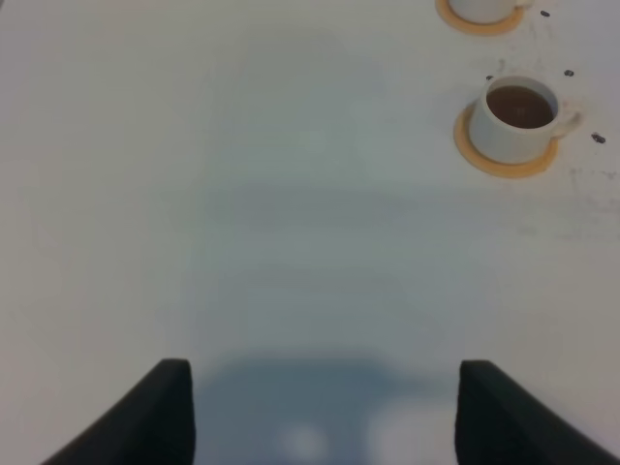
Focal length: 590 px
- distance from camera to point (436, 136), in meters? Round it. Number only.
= 0.42
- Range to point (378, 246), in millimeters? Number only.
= 368
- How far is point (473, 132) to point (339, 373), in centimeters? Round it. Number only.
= 19
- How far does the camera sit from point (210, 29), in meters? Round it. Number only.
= 0.48
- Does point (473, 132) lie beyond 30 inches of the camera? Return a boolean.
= false
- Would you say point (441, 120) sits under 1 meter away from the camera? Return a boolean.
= true
